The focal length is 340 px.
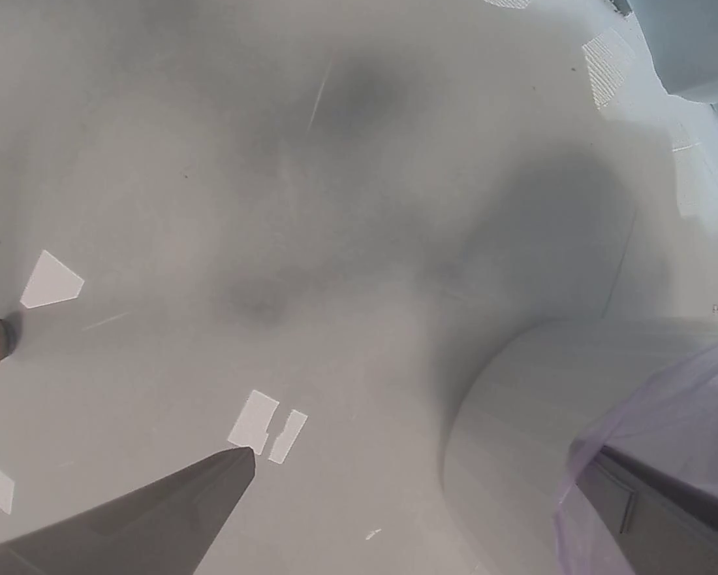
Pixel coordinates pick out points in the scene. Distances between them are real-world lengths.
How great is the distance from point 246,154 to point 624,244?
0.303 metres

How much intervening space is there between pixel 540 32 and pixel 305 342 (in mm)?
315

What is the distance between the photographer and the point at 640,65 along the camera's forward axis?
0.853 feet

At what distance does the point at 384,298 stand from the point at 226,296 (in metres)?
0.085

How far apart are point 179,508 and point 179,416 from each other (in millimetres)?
119

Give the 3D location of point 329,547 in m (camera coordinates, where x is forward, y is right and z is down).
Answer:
(0.178, -0.022, 0.159)

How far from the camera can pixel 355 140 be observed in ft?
0.621

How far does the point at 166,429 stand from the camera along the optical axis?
16.3 centimetres

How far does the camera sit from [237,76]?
0.175m

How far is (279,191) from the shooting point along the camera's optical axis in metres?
0.180

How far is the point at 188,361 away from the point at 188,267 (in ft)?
0.158

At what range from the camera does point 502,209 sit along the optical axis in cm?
21.0

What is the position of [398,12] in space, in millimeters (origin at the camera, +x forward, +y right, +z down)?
(197, 22, -194)

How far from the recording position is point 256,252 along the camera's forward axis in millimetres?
177

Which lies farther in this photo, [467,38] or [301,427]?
[467,38]

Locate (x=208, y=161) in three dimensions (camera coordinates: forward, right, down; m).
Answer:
(0.172, -0.083, -0.067)

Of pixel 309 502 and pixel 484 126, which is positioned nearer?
pixel 309 502

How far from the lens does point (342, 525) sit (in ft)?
0.593

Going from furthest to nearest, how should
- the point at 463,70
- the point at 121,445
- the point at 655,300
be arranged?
the point at 655,300, the point at 463,70, the point at 121,445

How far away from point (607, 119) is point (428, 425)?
12.04 inches

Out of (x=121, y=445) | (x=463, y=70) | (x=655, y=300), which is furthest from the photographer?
(x=655, y=300)

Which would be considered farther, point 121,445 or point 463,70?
point 463,70

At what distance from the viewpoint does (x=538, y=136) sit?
0.219m
